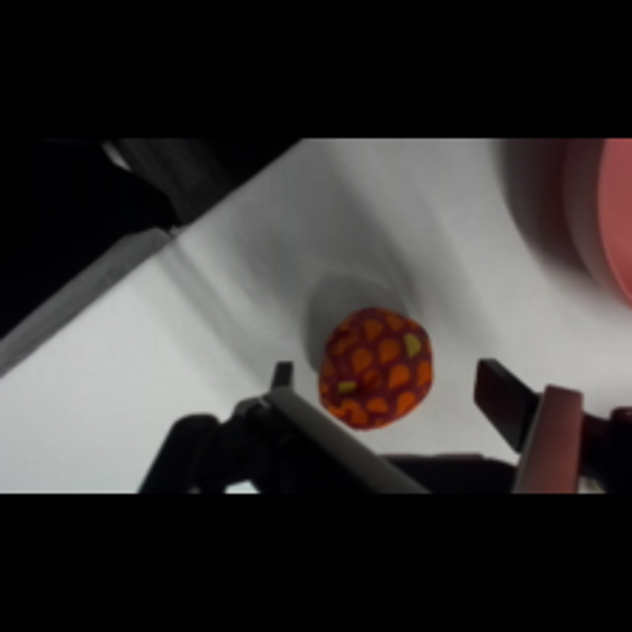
Does the red ball at pixel 376,368 stretch wider than 10 centimetres? Yes or no?

No

For the red ball at pixel 376,368 and the white table at pixel 213,325, whose distance to the camera is larger?

Probably the white table.

